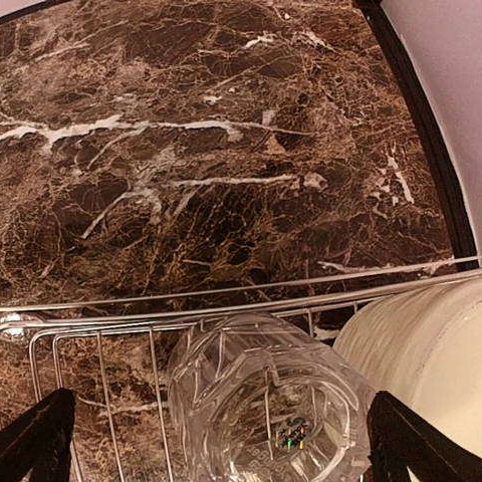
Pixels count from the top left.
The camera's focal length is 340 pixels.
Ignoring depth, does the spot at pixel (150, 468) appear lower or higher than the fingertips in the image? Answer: lower
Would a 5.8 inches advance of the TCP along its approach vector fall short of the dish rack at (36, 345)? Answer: no
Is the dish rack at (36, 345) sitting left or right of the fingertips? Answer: left
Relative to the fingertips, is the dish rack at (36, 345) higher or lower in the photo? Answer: higher
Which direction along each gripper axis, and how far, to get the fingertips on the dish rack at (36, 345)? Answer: 4.8 inches to the left, 2.4 inches down, 3.5 inches forward
